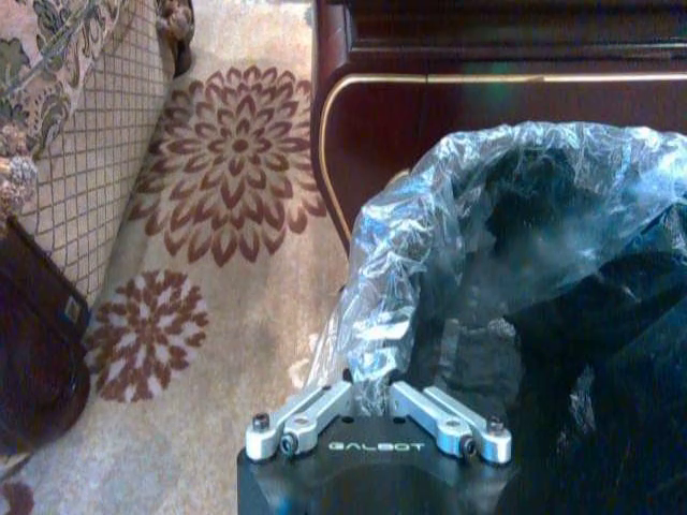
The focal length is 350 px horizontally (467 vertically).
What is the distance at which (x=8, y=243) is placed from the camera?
458mm

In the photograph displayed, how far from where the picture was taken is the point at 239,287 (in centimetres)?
72.5

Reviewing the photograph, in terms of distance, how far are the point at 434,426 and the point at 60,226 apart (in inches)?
25.40

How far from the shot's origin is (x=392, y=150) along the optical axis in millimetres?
384

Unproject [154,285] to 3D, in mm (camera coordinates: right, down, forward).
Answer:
(-401, 38, 721)

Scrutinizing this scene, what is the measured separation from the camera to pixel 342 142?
0.38m

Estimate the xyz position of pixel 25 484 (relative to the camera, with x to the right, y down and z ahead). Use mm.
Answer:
(-502, 261, 542)

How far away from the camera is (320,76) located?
0.36 m

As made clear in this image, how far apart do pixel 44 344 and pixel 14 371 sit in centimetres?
5.3

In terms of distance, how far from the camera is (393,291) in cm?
19.0

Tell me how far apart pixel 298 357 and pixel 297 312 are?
0.07m

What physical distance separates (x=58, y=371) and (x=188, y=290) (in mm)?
237

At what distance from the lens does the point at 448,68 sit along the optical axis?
323 mm

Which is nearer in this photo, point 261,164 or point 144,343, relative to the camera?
point 144,343

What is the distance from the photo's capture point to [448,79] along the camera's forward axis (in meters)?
0.33

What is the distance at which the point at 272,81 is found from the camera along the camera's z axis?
1.07 meters

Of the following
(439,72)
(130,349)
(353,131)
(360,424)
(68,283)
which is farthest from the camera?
(130,349)

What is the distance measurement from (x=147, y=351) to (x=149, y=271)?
0.472 feet

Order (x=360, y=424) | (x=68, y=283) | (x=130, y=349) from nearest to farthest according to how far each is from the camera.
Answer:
1. (x=360, y=424)
2. (x=68, y=283)
3. (x=130, y=349)

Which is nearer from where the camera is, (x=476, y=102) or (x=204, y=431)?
(x=476, y=102)

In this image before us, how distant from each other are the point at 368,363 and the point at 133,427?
58.3cm

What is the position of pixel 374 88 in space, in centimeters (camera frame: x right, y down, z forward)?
(2.6, -12.5, 33.5)

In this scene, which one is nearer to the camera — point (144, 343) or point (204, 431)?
point (204, 431)
